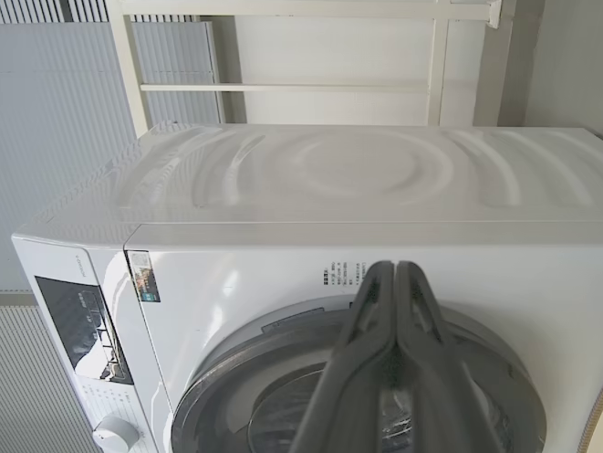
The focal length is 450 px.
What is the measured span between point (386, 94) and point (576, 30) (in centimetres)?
52.8

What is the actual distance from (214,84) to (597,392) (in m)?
1.138

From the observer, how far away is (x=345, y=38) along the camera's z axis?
116.1 cm

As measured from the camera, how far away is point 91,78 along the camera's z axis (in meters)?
1.366

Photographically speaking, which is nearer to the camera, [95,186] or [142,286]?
[142,286]

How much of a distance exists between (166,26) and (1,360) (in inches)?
58.93

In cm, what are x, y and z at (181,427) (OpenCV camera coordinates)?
(-12.9, 22.4, 54.1)

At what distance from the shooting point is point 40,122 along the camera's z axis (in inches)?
56.89

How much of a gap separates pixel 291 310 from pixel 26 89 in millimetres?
1287

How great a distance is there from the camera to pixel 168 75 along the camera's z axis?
4.209ft

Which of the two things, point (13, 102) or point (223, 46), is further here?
point (13, 102)

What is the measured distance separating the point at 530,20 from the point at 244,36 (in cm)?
72.3

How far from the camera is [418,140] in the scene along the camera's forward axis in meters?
0.621

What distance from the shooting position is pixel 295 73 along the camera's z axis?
1.228 m

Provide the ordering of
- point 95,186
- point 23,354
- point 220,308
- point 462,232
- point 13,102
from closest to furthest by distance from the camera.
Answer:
point 462,232 → point 220,308 → point 95,186 → point 13,102 → point 23,354

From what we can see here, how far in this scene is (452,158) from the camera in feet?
1.879

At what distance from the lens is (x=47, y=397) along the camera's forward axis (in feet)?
6.662

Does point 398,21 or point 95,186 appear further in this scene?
point 398,21

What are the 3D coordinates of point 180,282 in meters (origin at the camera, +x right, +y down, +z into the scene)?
(-0.123, 0.058, 0.499)

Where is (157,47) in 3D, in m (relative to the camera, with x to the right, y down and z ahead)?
(-0.379, -0.479, 1.248)

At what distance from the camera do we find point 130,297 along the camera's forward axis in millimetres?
514

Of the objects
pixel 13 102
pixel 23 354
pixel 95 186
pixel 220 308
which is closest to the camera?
pixel 220 308

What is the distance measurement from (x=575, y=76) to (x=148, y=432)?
948 mm
